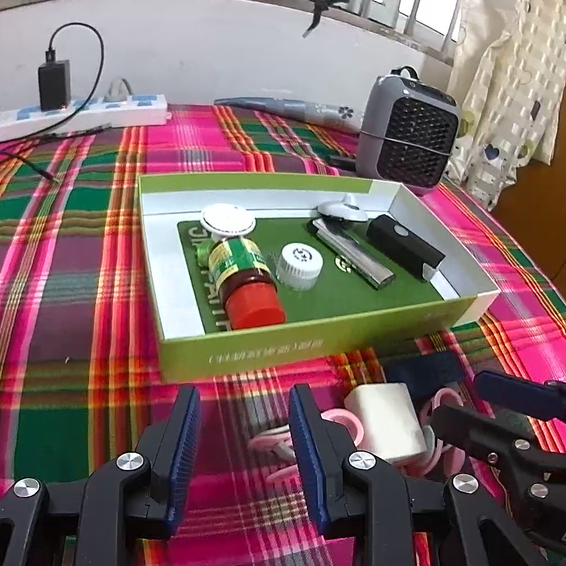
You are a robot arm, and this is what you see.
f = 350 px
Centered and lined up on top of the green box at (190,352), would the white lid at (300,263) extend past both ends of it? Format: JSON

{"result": "no"}

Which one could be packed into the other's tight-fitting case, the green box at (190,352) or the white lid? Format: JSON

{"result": "the white lid"}

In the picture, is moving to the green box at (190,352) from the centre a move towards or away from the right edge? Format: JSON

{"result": "away from"}

